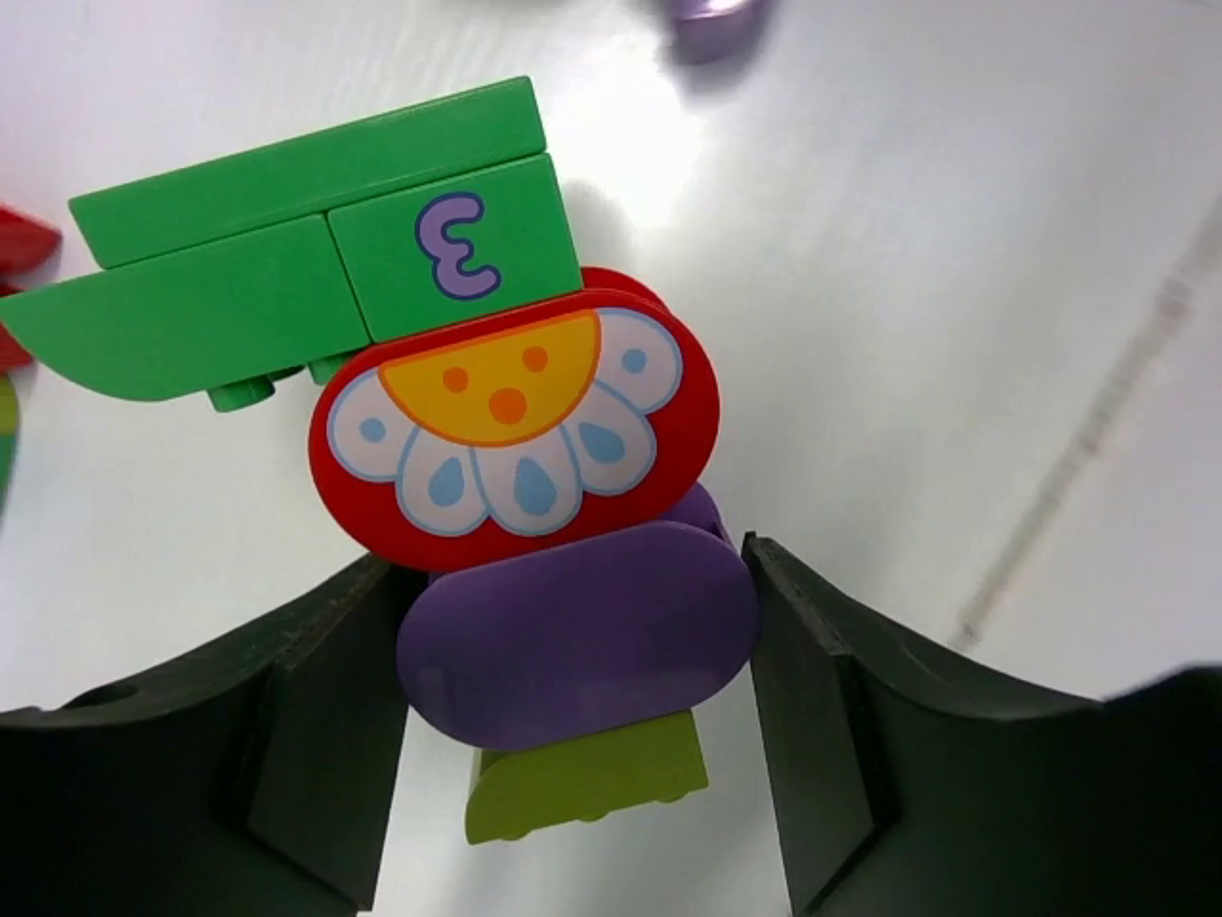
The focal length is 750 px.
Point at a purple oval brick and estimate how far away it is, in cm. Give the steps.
Position in the image: (583, 642)
Edge pixels: (400, 684), (754, 594)
Size in pixels = sqrt((754 - 400)**2 + (684 - 594)**2) = 365 px
Actual size ~ 5.7 cm
Depth = focal length * actual size / size in pixels = 750 * 5.7 / 365 = 11.7 cm
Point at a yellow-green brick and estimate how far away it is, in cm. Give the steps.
Position in the image: (583, 786)
Edge pixels: (469, 801), (701, 756)
Size in pixels = sqrt((701 - 469)**2 + (801 - 756)**2) = 236 px
Actual size ~ 4.1 cm
Depth = focal length * actual size / size in pixels = 750 * 4.1 / 236 = 13.0 cm
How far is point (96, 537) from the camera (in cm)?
21.1
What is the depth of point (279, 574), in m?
0.211
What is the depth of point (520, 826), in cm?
13.0
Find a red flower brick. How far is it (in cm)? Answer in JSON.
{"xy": [516, 411], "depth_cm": 10.4}
